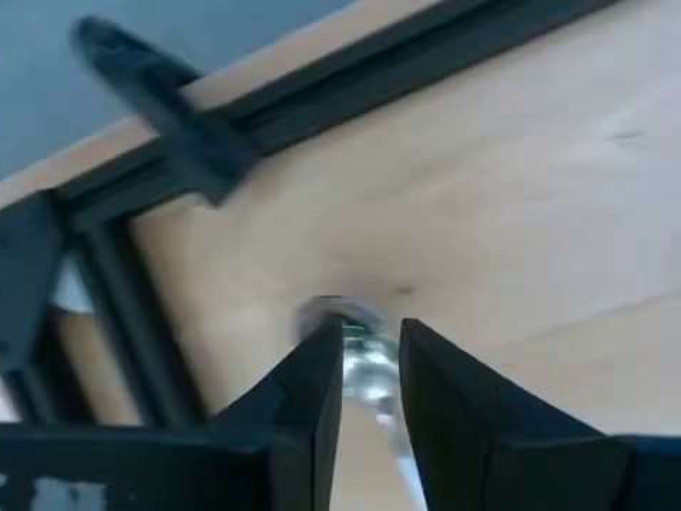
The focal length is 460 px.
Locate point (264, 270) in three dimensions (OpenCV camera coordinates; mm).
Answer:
(-29, 6, 176)

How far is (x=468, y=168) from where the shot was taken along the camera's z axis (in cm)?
16.2

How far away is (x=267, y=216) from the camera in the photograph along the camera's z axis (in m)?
0.173

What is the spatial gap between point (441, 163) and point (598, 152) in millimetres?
51

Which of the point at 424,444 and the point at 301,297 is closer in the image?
the point at 424,444

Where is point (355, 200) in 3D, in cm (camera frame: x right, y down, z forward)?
(0.5, -2.0, 16.8)

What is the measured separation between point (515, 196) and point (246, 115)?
0.315 ft

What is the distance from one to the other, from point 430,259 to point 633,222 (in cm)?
6.9

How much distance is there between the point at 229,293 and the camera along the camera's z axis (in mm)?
179

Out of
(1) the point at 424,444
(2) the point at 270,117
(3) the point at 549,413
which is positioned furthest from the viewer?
(2) the point at 270,117

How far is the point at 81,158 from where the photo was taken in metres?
0.181

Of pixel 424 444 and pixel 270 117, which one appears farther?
pixel 270 117

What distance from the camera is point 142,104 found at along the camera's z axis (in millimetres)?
136

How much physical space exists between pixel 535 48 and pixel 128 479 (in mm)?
168

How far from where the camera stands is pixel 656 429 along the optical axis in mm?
167

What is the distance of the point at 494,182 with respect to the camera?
0.162 metres

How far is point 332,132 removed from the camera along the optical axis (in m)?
0.166
